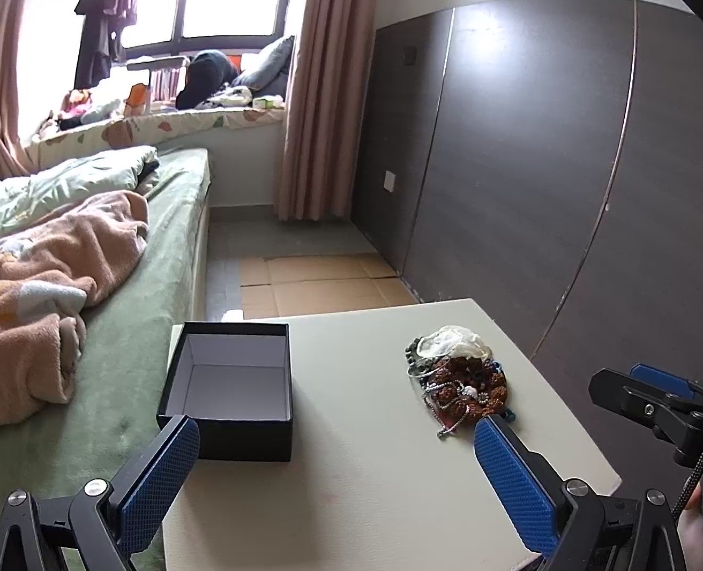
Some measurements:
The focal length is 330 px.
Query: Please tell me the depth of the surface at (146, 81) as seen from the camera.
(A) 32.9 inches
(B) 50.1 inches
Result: (B)
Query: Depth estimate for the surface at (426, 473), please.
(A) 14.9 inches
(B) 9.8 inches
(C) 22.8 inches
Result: (B)
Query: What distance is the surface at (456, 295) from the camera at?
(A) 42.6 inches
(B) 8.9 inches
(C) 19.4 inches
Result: (A)
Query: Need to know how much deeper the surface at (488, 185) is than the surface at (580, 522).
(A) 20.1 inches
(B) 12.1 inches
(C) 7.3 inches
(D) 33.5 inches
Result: (D)
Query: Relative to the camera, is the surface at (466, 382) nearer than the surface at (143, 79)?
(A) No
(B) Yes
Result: (B)
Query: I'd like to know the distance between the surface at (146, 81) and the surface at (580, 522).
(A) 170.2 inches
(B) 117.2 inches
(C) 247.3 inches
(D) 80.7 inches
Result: (D)
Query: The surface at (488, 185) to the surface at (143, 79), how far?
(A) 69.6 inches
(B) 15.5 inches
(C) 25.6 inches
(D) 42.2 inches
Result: (A)
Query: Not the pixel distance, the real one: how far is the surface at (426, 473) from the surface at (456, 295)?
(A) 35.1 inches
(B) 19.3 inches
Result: (A)
